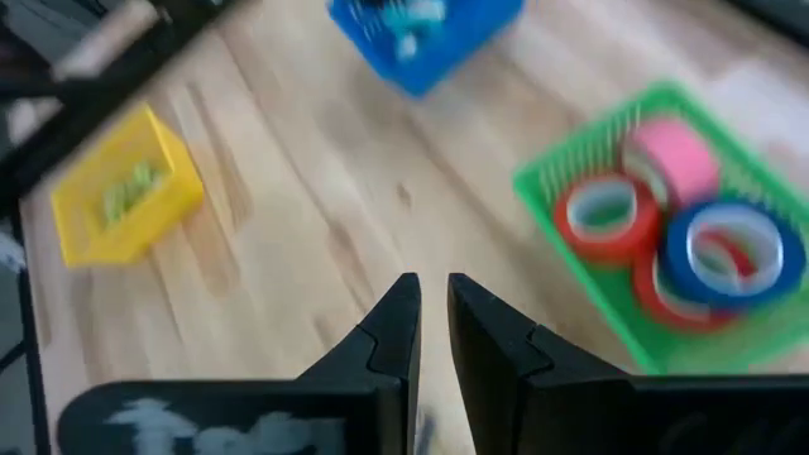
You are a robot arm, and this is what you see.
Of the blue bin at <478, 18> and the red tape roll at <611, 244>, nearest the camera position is the red tape roll.
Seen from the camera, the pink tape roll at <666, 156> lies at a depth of 23.3 cm.
